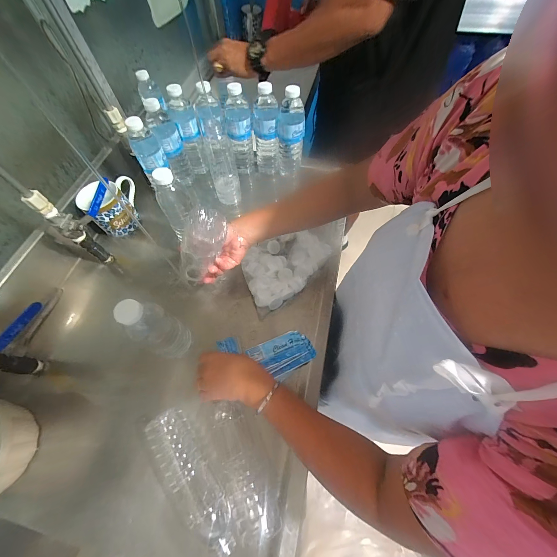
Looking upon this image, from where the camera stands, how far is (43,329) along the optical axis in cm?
52.3

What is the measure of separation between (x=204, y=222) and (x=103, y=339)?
0.465 meters

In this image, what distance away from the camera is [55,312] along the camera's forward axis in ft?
1.763

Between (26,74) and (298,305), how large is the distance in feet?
2.437

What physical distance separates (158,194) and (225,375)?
0.335 metres

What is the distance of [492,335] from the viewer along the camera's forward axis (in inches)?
6.92

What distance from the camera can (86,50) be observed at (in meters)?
0.558

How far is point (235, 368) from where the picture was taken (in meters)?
0.379

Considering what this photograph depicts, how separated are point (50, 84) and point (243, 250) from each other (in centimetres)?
58.8

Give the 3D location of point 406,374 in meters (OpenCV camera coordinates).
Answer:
(0.115, 0.085, 0.221)

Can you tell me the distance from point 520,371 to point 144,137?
2.233ft

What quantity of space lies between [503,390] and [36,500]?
64.7 centimetres

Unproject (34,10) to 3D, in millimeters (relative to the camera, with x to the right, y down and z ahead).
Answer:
(-490, -538, 497)

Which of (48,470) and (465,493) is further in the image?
(48,470)

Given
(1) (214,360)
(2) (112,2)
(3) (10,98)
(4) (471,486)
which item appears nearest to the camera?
(4) (471,486)

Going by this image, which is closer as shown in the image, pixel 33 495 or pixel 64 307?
pixel 33 495

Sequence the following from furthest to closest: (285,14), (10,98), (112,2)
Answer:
(285,14)
(112,2)
(10,98)

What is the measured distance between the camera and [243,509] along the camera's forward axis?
0.369m

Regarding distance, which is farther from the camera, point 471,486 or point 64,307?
point 64,307

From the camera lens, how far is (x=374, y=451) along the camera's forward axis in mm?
313

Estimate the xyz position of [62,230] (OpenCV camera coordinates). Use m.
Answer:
(-0.405, -0.089, 0.464)

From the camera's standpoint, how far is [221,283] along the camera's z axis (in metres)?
0.555

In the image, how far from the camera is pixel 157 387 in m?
0.465
